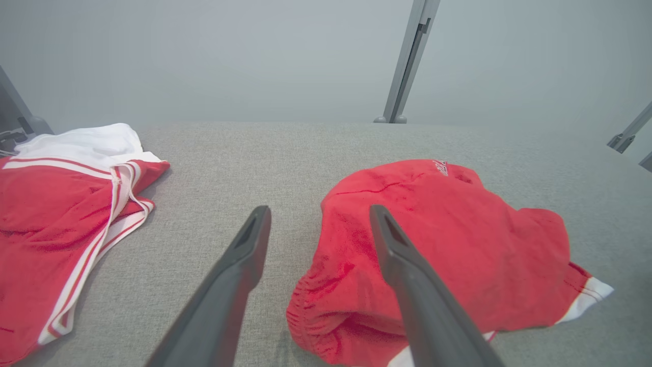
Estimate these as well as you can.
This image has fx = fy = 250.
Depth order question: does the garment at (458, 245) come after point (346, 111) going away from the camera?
no
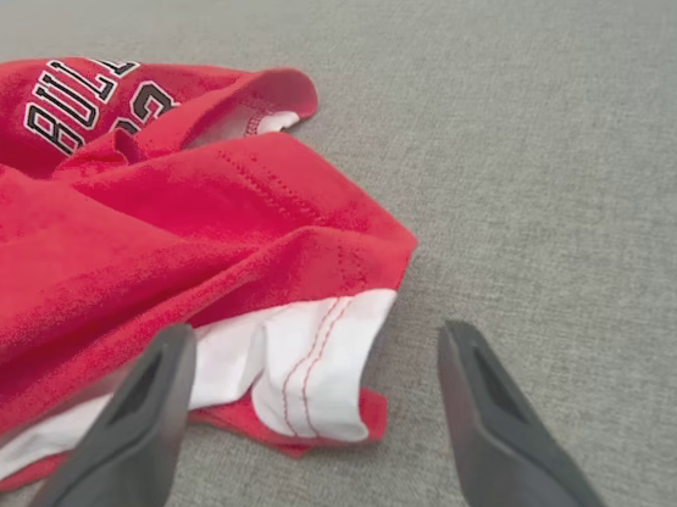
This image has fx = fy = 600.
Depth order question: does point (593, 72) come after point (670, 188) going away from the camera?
yes
